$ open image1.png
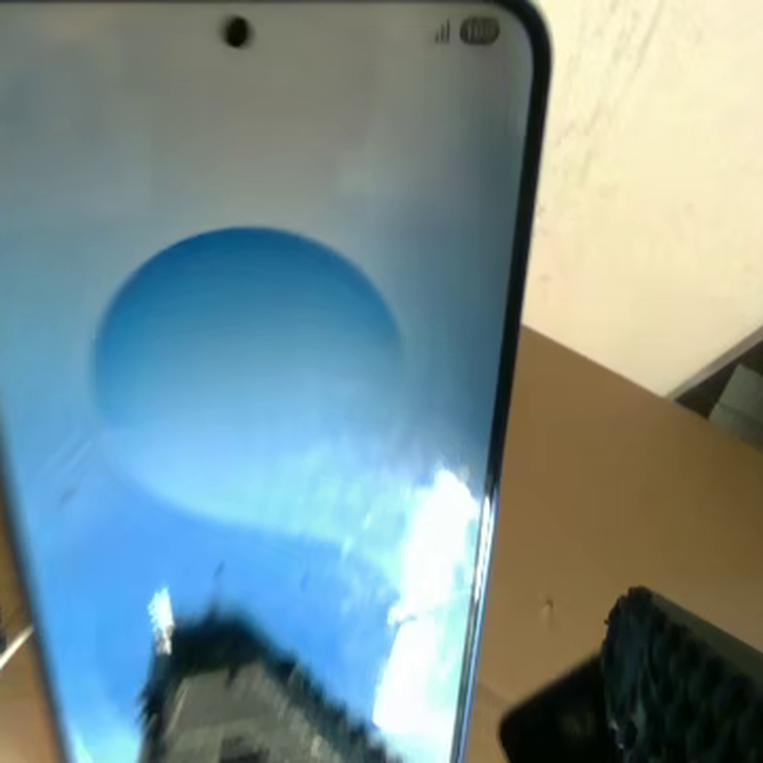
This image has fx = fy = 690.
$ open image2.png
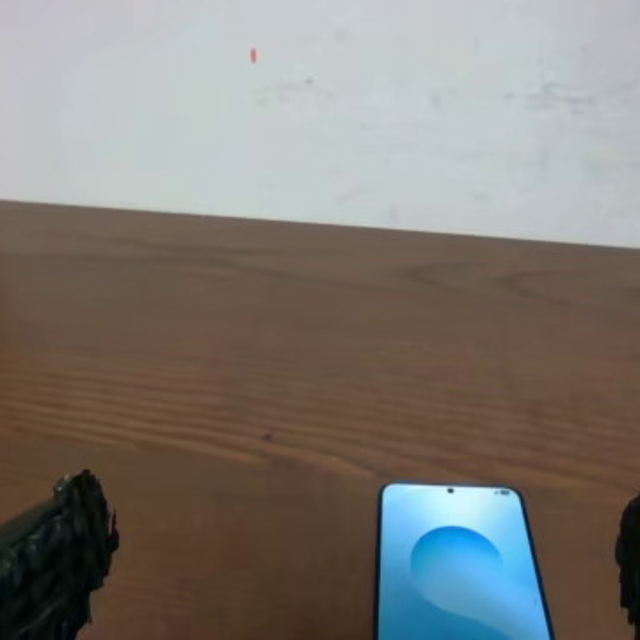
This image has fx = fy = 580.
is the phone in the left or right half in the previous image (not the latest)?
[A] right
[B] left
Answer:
B
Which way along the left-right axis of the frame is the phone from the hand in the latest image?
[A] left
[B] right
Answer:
B
